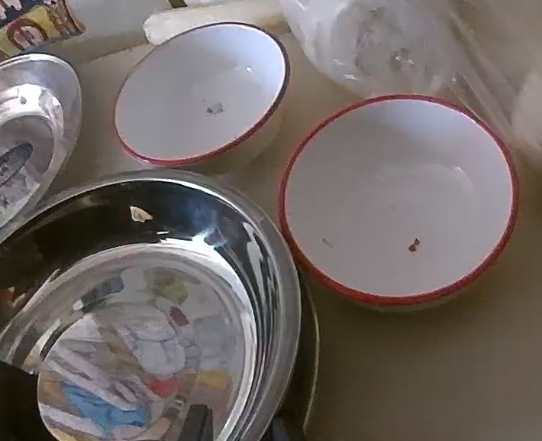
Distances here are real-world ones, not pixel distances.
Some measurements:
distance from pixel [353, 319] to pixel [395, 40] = 0.117 m
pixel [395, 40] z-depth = 0.227 m
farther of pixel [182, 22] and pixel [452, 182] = Pixel [182, 22]
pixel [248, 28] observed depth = 0.280 m
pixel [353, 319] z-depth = 0.227 m
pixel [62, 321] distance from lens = 0.214 m
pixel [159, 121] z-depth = 0.290 m
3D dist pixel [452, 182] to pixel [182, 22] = 0.191 m
